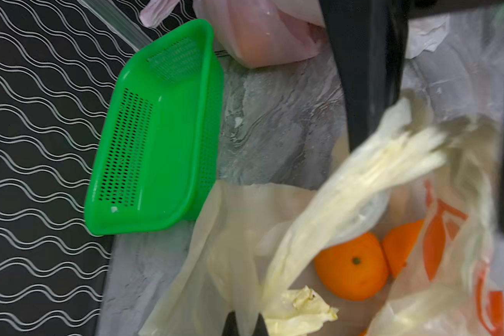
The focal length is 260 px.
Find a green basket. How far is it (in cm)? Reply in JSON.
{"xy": [153, 178], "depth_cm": 55.4}
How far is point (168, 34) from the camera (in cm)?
51.5
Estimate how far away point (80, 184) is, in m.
0.567
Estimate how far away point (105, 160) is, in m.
0.514
